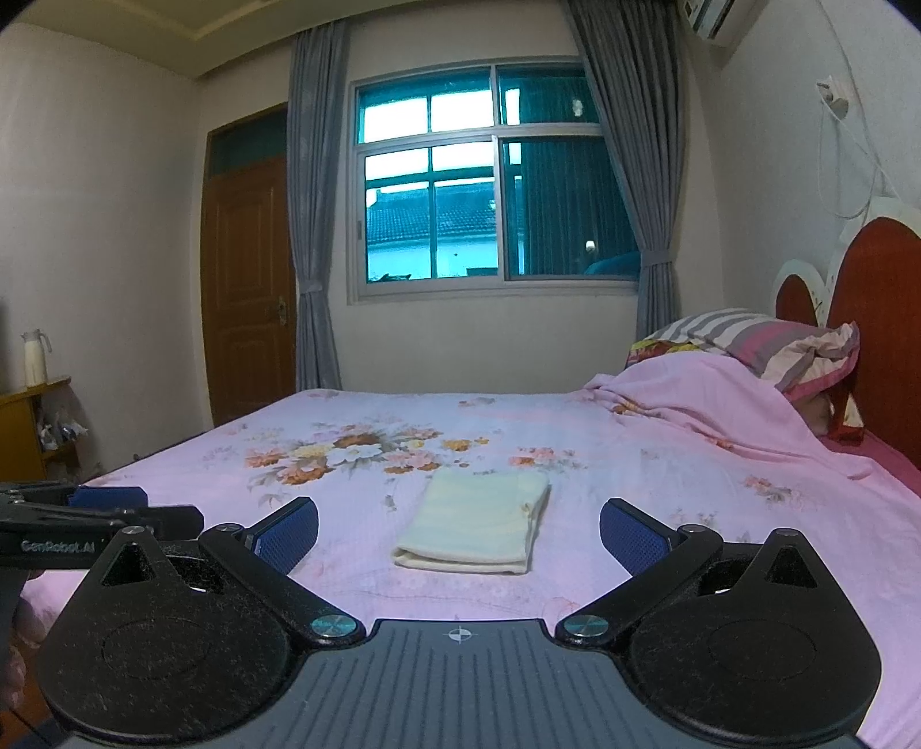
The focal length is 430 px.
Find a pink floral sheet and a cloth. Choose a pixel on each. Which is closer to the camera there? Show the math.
Pink floral sheet: pixel (689, 438), depth ≈ 87.4 cm
Cloth: pixel (471, 524), depth ≈ 58.6 cm
Comparison: 58.6 < 87.4
Answer: cloth
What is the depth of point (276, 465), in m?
0.896
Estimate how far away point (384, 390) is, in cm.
240.8
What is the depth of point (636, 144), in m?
1.807
